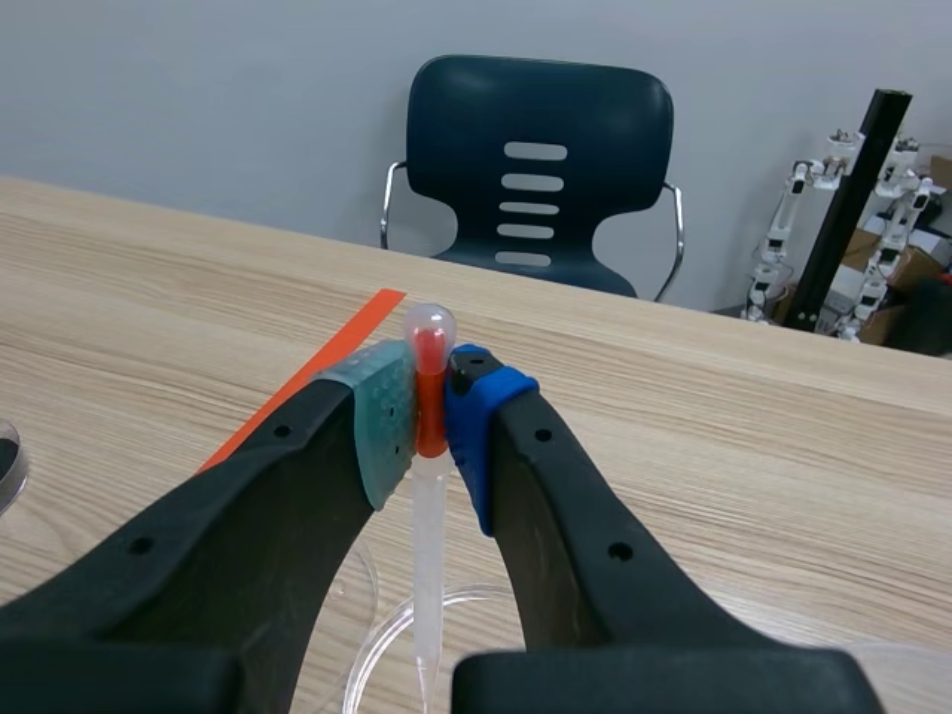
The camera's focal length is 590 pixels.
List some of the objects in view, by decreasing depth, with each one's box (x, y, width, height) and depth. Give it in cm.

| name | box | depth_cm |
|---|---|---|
| dark blue chair | [381, 55, 303, 245] | 102.6 |
| orange tape strip | [196, 289, 209, 184] | 38.3 |
| clear petri dish | [0, 419, 28, 96] | 26.7 |
| clear petri dish | [336, 585, 188, 129] | 22.7 |
| clear petri dish | [290, 540, 88, 174] | 22.2 |

